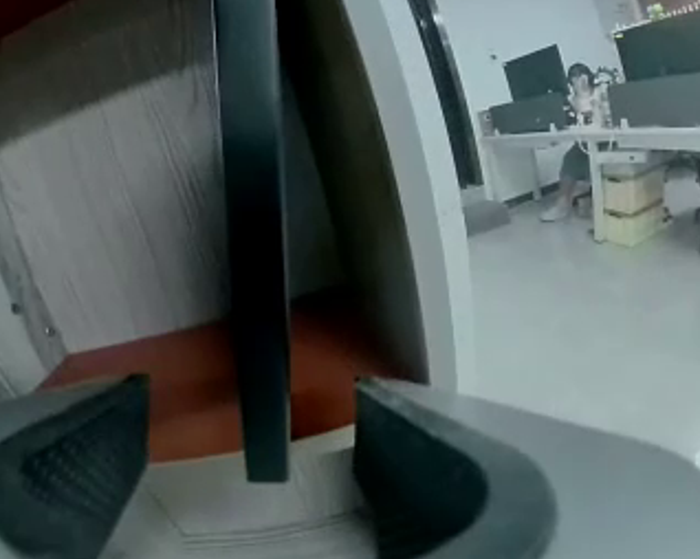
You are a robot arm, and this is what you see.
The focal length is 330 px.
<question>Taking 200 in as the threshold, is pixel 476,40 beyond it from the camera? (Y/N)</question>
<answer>N</answer>
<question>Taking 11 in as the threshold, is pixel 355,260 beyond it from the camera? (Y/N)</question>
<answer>N</answer>
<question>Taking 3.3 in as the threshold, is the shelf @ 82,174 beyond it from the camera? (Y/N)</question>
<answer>Y</answer>
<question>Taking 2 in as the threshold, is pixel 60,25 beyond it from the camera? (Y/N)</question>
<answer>Y</answer>
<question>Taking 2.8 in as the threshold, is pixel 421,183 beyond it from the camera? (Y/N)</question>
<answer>Y</answer>
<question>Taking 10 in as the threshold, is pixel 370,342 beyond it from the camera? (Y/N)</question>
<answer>N</answer>
